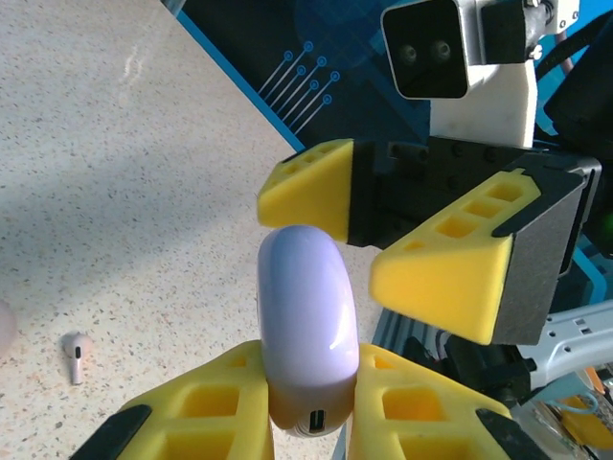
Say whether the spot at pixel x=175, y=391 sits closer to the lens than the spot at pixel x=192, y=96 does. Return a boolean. True
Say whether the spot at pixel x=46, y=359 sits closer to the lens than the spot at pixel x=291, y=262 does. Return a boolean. False
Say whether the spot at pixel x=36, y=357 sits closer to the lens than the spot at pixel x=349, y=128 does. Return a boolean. True
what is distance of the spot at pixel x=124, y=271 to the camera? It's 31.5 cm away.
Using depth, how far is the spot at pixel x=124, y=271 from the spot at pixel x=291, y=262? Best guess: 28.4 cm.
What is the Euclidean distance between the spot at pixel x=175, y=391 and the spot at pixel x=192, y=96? That's roughly 56.1 cm.
